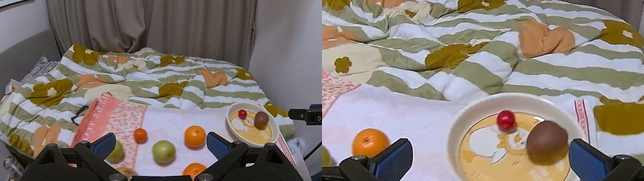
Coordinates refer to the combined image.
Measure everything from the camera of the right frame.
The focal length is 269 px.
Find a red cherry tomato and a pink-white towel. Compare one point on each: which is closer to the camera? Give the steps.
Red cherry tomato: pixel (505, 119), depth: about 40.0 cm
Pink-white towel: pixel (399, 109), depth: about 45.0 cm
Depths: 40.0 < 45.0
Closer: red cherry tomato
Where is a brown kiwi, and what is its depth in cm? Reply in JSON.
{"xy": [547, 141], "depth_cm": 35.0}
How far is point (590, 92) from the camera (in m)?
0.725
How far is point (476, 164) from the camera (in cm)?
36.0
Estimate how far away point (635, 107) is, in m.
0.568
